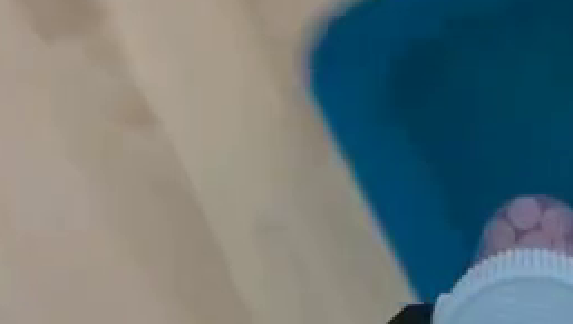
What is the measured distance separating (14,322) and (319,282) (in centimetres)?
11.6

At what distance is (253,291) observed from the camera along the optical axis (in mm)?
271

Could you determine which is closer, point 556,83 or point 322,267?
point 556,83

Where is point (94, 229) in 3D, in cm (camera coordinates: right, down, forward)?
(-6.7, 2.5, 28.1)

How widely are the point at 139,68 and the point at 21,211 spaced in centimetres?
6.9

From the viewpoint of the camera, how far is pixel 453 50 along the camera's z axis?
243 millimetres

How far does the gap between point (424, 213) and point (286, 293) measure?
2.33 inches

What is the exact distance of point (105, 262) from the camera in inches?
11.11

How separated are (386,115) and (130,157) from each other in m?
0.093

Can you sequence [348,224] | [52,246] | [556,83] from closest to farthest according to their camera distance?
[556,83], [348,224], [52,246]

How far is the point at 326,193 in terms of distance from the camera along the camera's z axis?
0.852 ft

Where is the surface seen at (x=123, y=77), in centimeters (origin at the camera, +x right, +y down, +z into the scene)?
(-5.4, -2.9, 27.1)

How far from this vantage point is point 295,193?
0.861 feet

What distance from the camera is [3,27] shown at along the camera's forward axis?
0.278 m

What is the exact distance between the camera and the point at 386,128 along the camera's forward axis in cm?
25.1

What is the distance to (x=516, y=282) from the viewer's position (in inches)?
3.34

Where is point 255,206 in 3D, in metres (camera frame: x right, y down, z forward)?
(-0.010, 0.016, 0.266)

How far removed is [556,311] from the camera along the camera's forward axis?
0.084 m

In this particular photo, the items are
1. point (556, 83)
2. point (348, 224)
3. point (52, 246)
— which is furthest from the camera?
point (52, 246)

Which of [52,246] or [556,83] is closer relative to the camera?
[556,83]

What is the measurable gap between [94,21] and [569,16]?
0.532 feet

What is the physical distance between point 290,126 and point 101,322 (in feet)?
0.339
